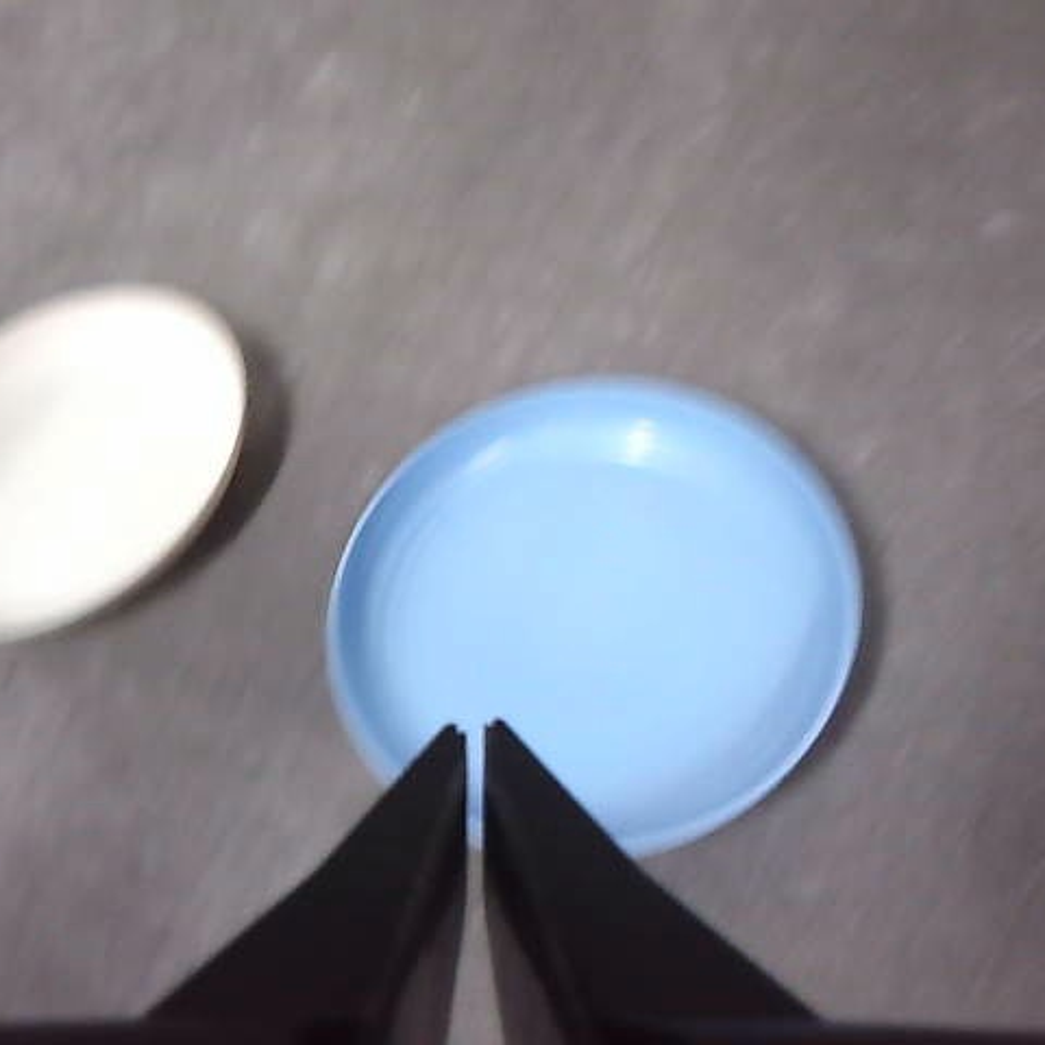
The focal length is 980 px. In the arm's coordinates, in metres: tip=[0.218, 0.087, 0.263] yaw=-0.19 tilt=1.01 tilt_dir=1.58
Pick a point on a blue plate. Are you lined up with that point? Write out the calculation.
Blue plate: at (595, 608)
Where the gripper would land if lowered straight down: (687, 1029)
Error right in the picture ≈ -0.016 m
Error up in the picture ≈ 0.149 m
Picture right, in the arm's axes = (cos(yaw), sin(yaw)) = (cos(-0.19), sin(-0.19)) = (0.982, -0.189)
Picture up, in the arm's axes = (-sin(yaw), cos(yaw)) = (0.189, 0.982)
Move = error right × picture right + error up × picture up = -0.016 × (0.982, -0.189) + 0.149 × (0.189, 0.982) = (0.012, 0.149) m
Target = tip + move = (0.218, 0.087) + (0.012, 0.149) = (0.230, 0.236) m
Distance to move = √(0.012² + 0.149²) = 0.149 m
Lined up (within 0.02 m)? 0.149 ≥ 0.02, so no
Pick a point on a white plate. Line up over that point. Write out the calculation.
White plate: at (59, 458)
Where the gripper would land if lowered straight down: (687, 1029)
Error right in the picture ≈ -0.280 m
Error up in the picture ≈ 0.264 m
Picture right, in the arm's axes = (cos(yaw), sin(yaw)) = (cos(-0.19), sin(-0.19)) = (0.982, -0.189)
Picture up, in the arm's axes = (-sin(yaw), cos(yaw)) = (0.189, 0.982)
Move = error right × picture right + error up × picture up = -0.280 × (0.982, -0.189) + 0.264 × (0.189, 0.982) = (-0.225, 0.312) m
Target = tip + move = (0.218, 0.087) + (-0.225, 0.312) = (-0.007, 0.399) m
Distance to move = √((-0.225)² + 0.312²) = 0.385 m
Lined up to begin with (within 0.02 m)? 0.385 ≥ 0.02, so no
